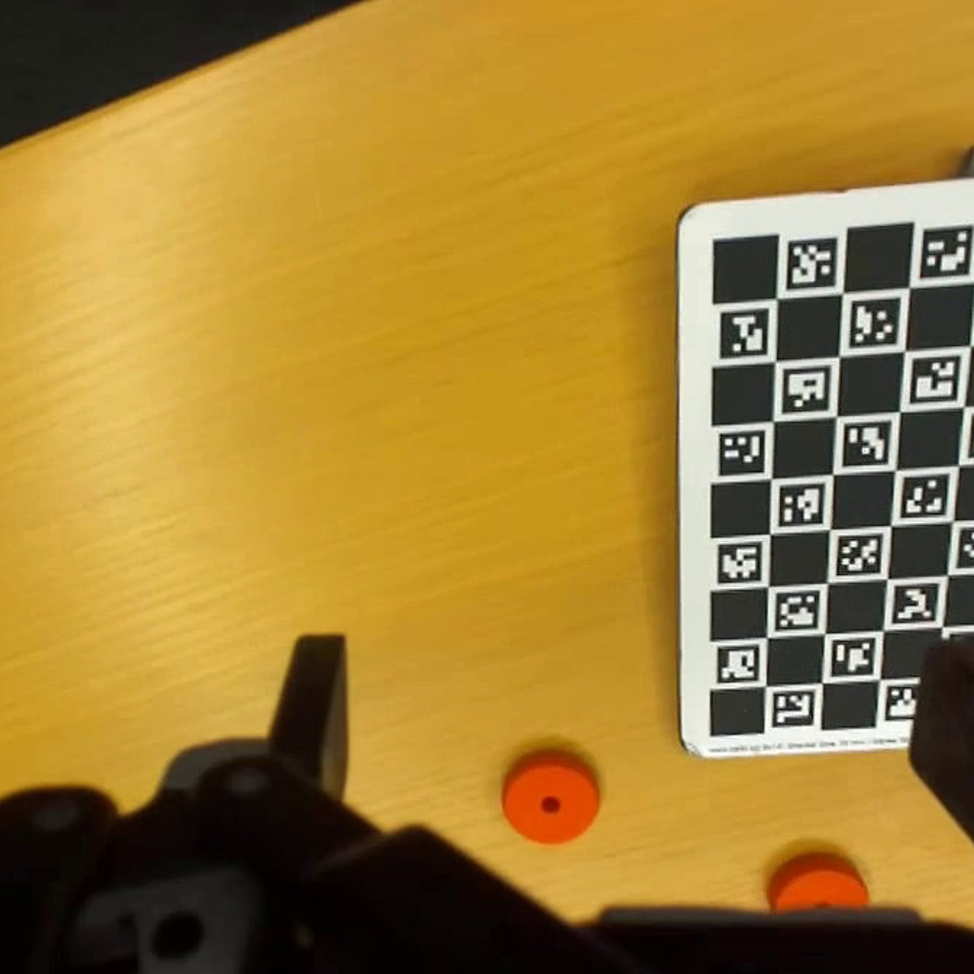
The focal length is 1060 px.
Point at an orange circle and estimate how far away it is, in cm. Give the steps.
Position in the image: (550, 792)
Endpoints: (502, 797), (599, 797)
Size in the image = 599 - 502 = 97 px
Physical size ≈ 3.7 cm
Distance = focal length × physical size / size in the image = 1060 × 3.7 / 97 = 40.4 cm
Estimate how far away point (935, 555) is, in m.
0.362
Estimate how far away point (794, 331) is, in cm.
33.6
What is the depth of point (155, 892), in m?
0.110
